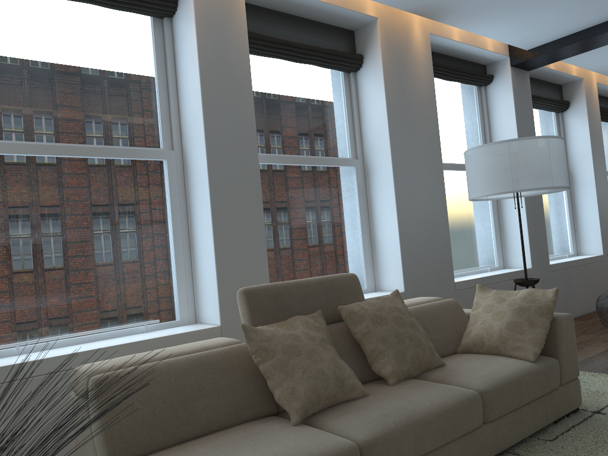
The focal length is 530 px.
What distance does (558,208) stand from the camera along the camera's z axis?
689 cm

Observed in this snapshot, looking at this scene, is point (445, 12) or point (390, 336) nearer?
point (390, 336)

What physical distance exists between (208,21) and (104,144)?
1.04 m

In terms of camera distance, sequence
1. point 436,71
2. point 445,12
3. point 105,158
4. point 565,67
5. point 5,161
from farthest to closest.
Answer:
1. point 565,67
2. point 436,71
3. point 445,12
4. point 105,158
5. point 5,161

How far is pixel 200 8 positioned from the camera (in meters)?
3.39

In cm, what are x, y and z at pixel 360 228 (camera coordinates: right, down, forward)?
(49, 1, 459)

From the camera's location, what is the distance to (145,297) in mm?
3347

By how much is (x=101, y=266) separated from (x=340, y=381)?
1.68 m

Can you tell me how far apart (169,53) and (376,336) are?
2.35m

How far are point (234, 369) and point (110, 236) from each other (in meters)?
1.39

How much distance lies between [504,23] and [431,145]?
4.33 ft

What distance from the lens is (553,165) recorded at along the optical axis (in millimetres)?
3604

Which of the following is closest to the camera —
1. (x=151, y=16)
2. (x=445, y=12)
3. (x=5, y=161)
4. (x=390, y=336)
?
(x=390, y=336)

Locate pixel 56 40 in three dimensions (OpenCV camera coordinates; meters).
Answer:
(-1.50, -1.13, 3.18)

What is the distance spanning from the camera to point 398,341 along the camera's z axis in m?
2.73

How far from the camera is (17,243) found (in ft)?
9.59

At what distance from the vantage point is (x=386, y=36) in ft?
14.8

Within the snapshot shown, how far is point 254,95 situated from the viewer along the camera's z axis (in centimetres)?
405

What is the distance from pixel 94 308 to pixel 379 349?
1.70 metres

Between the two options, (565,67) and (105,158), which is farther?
(565,67)

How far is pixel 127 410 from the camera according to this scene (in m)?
2.01

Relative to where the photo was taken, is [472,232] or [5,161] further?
[472,232]

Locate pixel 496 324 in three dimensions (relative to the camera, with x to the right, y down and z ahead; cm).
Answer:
(112, 56, 306)
